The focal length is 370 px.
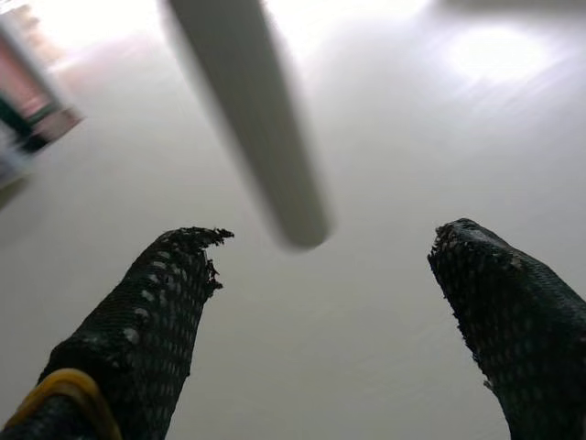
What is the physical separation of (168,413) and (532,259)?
0.253ft

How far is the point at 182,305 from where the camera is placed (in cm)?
7.7

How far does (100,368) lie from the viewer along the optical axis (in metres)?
0.056

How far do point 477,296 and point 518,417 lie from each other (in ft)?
0.075

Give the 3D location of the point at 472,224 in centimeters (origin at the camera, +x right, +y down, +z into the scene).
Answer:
(4.5, 0.2, 9.2)

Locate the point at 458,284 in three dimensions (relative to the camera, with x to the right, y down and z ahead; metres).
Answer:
(0.039, 0.016, 0.087)

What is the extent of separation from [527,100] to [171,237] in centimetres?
51.8

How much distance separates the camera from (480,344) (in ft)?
0.261

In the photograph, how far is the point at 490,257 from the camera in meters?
0.077

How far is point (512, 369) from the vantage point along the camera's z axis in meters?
0.069

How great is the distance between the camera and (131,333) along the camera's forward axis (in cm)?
6.0

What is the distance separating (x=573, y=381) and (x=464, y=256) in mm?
32

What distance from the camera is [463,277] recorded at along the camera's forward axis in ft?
0.277

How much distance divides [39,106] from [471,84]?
835 millimetres

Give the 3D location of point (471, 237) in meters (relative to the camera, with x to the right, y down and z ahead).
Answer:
(0.042, 0.005, 0.086)

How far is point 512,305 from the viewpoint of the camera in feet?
0.227

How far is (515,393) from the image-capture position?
0.068 metres

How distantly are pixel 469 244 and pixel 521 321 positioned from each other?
21 millimetres
